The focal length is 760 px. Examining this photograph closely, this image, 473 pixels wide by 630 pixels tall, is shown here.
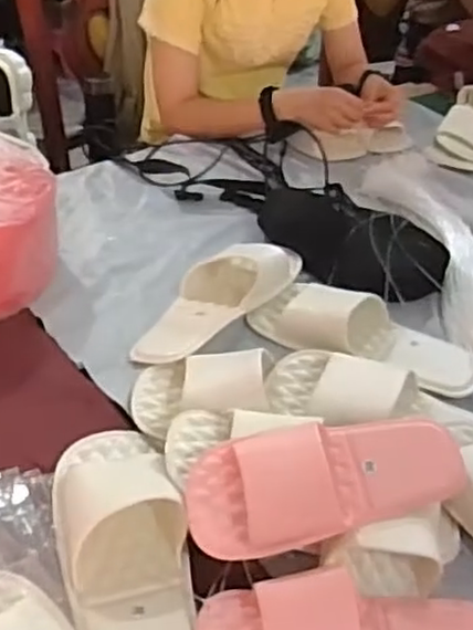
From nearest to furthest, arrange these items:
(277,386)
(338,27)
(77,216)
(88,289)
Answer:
(277,386)
(88,289)
(77,216)
(338,27)

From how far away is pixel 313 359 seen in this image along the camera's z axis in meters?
0.790

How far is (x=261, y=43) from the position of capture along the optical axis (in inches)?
49.13

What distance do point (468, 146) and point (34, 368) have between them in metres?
0.729

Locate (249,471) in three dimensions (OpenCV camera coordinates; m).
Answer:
(0.010, 0.125, 0.614)

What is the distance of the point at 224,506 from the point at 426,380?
0.293m

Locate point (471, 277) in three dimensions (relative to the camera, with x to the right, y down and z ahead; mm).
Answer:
(276, -44, 889)

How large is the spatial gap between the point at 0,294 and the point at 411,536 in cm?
49.2

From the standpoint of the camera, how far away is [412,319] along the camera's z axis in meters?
0.863

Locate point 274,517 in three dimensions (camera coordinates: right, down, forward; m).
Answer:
(0.030, 0.158, 0.599)

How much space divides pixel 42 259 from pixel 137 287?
0.381 ft

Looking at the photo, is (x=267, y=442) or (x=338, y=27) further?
(x=338, y=27)

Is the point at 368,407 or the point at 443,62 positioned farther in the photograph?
the point at 443,62

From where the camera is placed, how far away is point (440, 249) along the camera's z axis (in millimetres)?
937

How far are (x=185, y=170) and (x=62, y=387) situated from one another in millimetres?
405

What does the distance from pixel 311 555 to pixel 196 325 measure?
288mm

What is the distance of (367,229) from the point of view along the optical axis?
91.5 centimetres

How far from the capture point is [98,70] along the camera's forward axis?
4.871ft

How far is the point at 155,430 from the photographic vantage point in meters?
0.738

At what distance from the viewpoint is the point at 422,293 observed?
878 millimetres

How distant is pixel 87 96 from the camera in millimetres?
1468

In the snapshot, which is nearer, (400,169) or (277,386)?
(277,386)

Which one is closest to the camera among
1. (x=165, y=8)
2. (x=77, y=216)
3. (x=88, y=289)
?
(x=88, y=289)
